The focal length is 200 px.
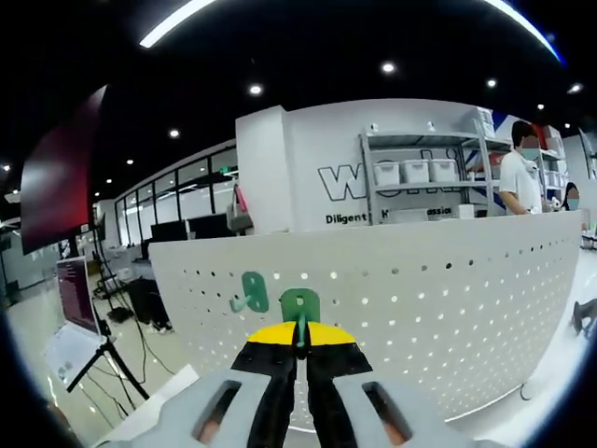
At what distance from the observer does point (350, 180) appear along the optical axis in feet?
8.07

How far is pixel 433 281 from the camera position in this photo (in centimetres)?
13.9

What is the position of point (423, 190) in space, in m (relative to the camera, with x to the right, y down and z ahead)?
(1.596, -0.525, 2.189)

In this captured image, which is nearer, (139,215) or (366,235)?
(366,235)

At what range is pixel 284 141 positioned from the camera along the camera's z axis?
236.2 cm

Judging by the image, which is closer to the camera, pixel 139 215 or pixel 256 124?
pixel 256 124

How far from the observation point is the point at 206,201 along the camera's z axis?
3.57m

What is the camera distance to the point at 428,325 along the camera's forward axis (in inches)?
5.68

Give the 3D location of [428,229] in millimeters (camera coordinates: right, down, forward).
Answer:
(101, -2, 135)

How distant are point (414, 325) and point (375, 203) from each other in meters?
1.92

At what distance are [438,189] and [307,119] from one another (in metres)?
2.06

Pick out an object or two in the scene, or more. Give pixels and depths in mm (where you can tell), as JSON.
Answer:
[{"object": "metal shelving rack", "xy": [424, 177], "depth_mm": 1700}, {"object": "laptop", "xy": [70, 289]}]

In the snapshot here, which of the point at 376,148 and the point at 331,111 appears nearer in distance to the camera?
the point at 376,148

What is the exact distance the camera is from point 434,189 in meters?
2.15

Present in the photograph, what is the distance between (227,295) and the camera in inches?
7.79

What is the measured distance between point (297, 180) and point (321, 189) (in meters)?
0.35

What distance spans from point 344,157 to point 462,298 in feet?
8.38

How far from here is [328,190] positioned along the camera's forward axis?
2558 millimetres
